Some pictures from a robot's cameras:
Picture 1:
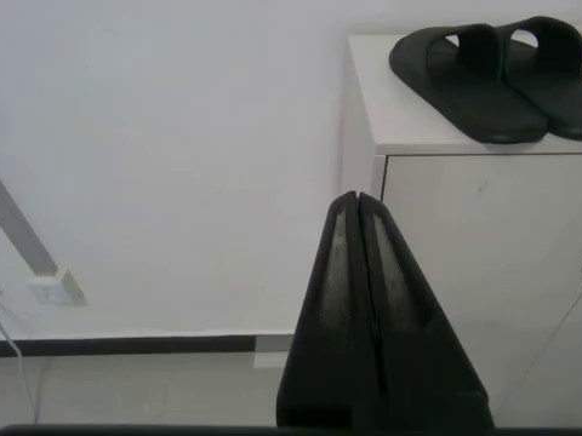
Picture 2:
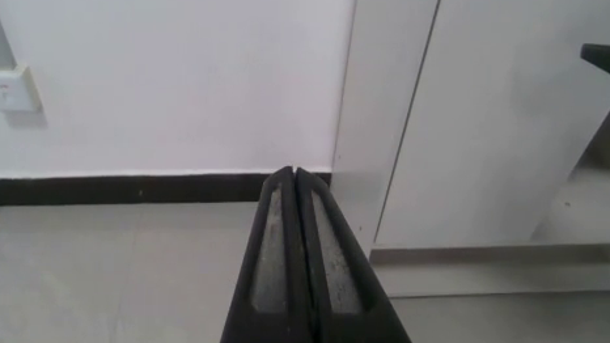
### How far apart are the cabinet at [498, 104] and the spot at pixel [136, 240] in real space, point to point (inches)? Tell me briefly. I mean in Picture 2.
Estimated: 20.0 inches.

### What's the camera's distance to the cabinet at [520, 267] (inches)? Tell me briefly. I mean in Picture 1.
12.1 inches.

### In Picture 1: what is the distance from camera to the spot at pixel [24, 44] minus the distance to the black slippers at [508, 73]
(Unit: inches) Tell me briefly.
The spot at pixel [24, 44] is 5.6 inches farther back.

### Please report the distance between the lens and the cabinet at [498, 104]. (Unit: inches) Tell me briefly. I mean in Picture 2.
Roughly 16.4 inches.

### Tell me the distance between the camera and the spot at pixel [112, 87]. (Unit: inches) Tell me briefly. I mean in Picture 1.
Looks like 17.8 inches.

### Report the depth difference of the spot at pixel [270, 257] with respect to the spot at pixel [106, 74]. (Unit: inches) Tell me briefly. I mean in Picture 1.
Close to 6.9 inches.

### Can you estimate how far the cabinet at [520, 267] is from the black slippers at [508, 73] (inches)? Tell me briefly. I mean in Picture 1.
Approximately 6.0 inches.

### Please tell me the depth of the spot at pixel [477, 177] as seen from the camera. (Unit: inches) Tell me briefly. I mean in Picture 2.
The spot at pixel [477, 177] sits about 18.6 inches away.

